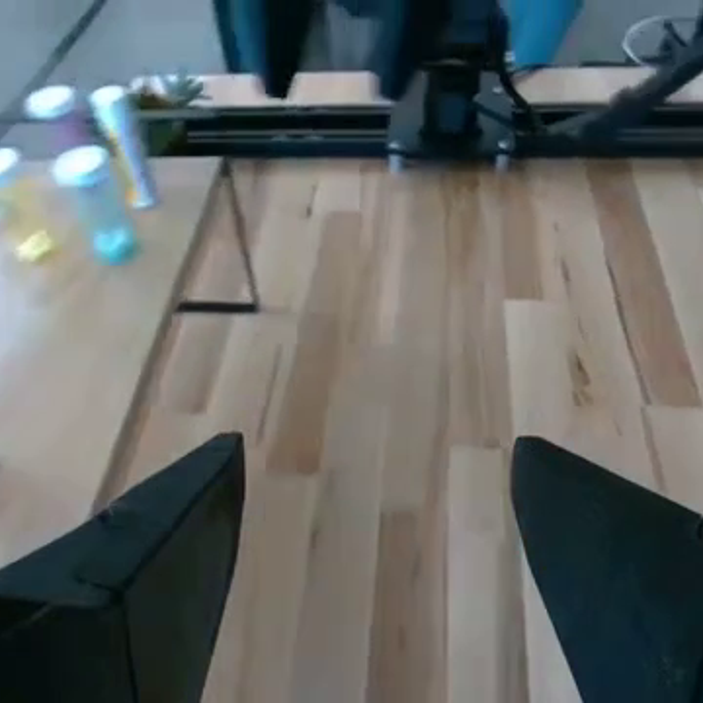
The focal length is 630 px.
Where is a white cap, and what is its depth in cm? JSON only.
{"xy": [79, 168], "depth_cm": 32.6}
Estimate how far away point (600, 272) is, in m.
0.54
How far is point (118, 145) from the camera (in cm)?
36.2
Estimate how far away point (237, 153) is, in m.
0.69
